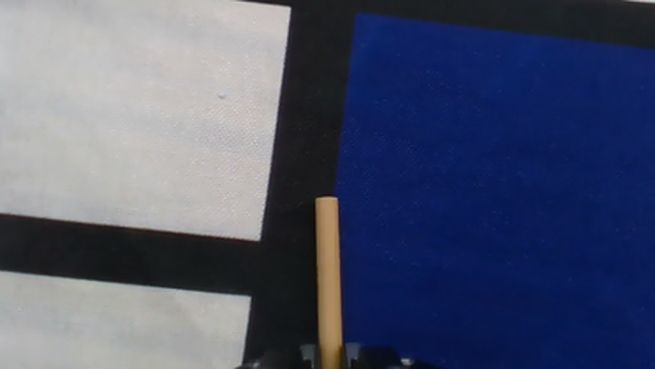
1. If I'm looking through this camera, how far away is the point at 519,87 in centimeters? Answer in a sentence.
I'd estimate 28.7cm.
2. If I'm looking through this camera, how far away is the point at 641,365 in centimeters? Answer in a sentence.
I'd estimate 27.2cm.
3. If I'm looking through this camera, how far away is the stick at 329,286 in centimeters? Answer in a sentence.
I'd estimate 26.2cm.
